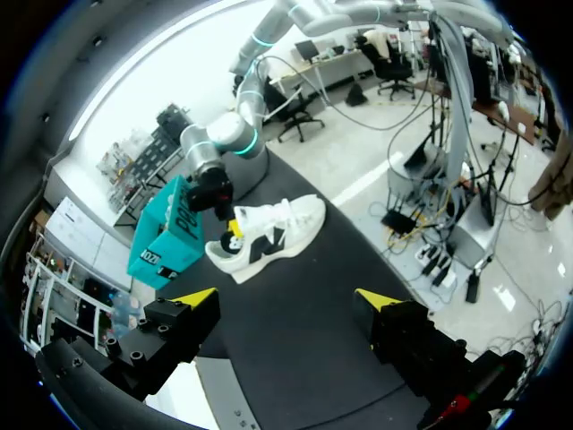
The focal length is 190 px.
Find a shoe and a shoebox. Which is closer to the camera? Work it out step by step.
Shoe: pixel (277, 232), depth ~ 39.5 cm
Shoebox: pixel (167, 244), depth ~ 48.1 cm
Comparison: 39.5 < 48.1
Closer to the camera: shoe
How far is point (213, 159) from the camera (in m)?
0.43
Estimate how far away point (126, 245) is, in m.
2.59
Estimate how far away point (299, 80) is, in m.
2.59
